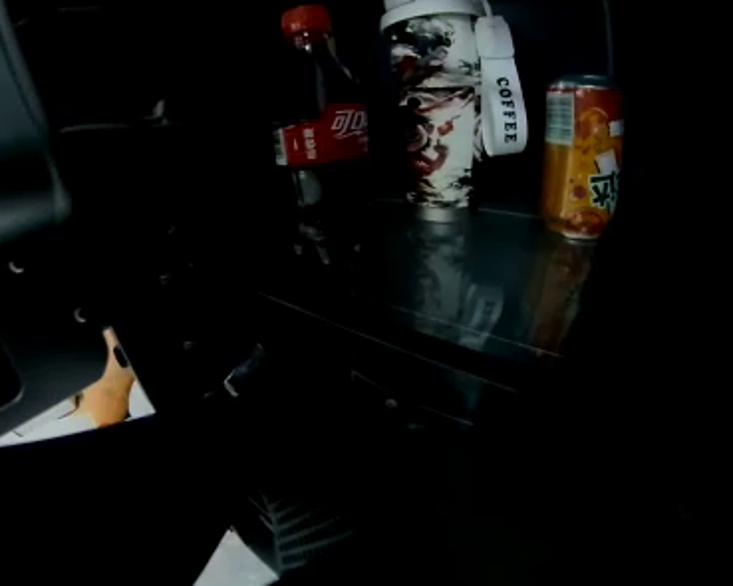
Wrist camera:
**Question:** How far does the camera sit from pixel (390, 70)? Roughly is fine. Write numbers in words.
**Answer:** twenty-seven centimetres

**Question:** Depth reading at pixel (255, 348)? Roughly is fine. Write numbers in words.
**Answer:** thirty-one centimetres

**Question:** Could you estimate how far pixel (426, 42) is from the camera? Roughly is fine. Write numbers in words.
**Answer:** nineteen centimetres

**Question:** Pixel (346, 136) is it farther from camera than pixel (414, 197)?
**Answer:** no

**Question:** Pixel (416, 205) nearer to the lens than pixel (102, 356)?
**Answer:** no

